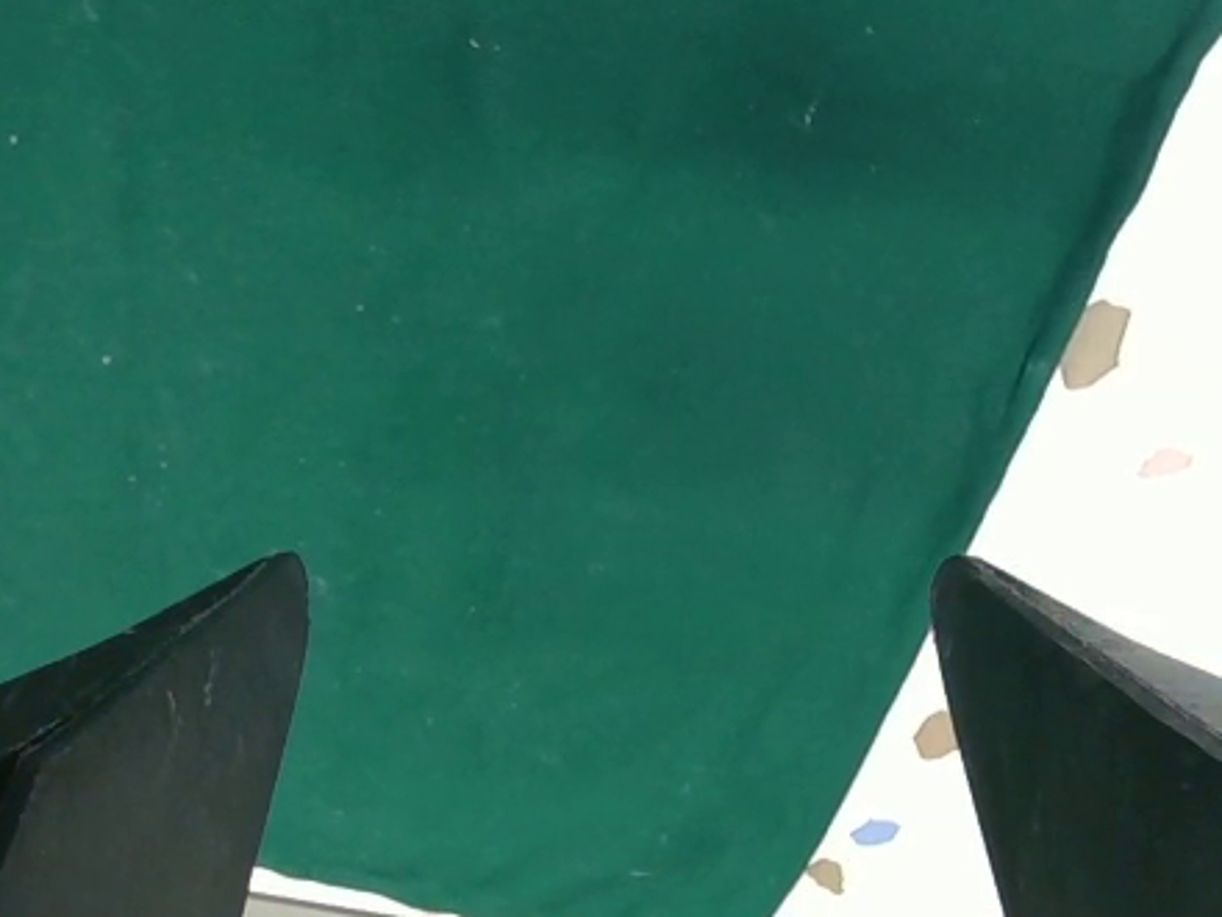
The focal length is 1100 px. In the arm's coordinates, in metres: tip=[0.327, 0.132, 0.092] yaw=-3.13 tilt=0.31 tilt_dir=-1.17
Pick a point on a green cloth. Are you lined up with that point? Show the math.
Green cloth: pixel (554, 195)
Where the gripper would land: (670, 315)
Error right in the picture: about -0.022 m
Error up in the picture: about 0.024 m
Picture right, in the arm's axes = (cos(yaw), sin(yaw)) = (cos(-3.13), sin(-3.13)) = (-1.000, -0.012)
Picture up, in the arm's axes = (-sin(yaw), cos(yaw)) = (0.012, -1.000)
Move = error right * picture right + error up * picture up = -0.022 * (-1.000, -0.012) + 0.024 * (0.012, -1.000) = (0.022, -0.024) m
Target = tip + move = (0.327, 0.132) + (0.022, -0.024) = (0.349, 0.108) m
Distance to move = sqrt(0.022^2 + (-0.024)^2) = 0.033 m
Lined up (within 0.02 m)? 0.033 >= 0.02, so no
